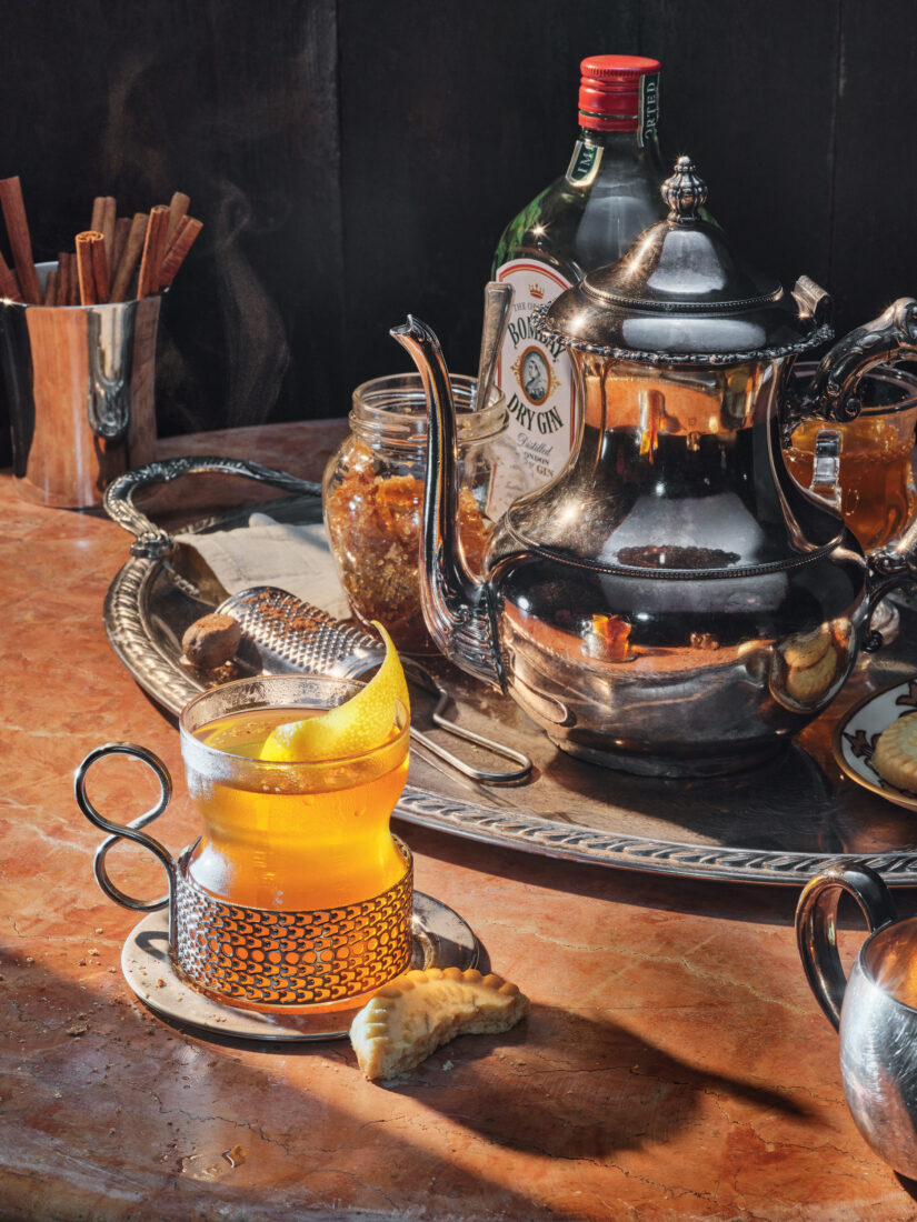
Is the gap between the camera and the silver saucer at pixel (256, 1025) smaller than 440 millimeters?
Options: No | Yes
No

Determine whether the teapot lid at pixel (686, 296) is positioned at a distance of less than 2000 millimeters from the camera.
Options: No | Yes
Yes

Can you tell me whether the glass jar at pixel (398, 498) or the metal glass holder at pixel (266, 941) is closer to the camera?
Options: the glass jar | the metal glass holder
the metal glass holder

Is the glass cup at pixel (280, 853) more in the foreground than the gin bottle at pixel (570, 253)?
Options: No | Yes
Yes

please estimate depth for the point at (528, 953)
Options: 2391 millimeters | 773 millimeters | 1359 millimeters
773 millimeters

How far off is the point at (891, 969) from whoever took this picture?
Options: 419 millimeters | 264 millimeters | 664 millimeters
664 millimeters

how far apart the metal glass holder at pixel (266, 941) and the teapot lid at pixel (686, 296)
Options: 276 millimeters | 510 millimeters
276 millimeters

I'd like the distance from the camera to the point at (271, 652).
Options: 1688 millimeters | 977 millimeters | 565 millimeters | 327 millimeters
977 millimeters

